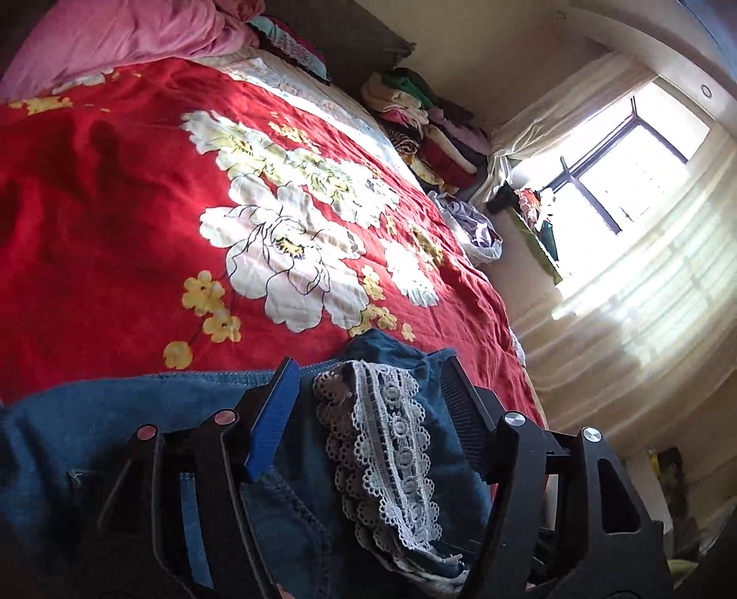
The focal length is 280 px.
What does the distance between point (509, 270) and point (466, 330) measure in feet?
5.131

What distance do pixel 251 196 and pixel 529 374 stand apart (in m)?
1.705

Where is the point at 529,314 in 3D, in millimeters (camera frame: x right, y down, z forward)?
(962, 123, 1489)

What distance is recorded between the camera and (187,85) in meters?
0.291

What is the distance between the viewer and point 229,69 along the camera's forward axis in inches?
17.87

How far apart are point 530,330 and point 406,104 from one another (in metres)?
1.533

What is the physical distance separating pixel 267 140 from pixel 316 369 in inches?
11.58

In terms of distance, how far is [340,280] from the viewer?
256mm

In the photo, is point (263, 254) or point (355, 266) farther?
point (355, 266)

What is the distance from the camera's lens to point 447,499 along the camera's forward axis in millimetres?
157

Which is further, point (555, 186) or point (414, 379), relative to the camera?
point (555, 186)

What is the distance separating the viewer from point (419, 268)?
0.420 metres

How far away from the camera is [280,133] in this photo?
0.357m

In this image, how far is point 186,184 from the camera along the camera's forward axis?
0.171 m

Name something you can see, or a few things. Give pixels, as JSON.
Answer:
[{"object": "curtained window", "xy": [635, 138]}, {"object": "lace hem", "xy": [387, 447]}, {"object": "pink quilt", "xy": [120, 36]}]

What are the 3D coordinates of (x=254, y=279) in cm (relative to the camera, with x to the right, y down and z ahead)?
(-7.8, -1.0, 18.5)

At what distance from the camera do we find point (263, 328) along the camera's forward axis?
0.565 ft

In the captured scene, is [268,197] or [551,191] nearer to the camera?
[268,197]
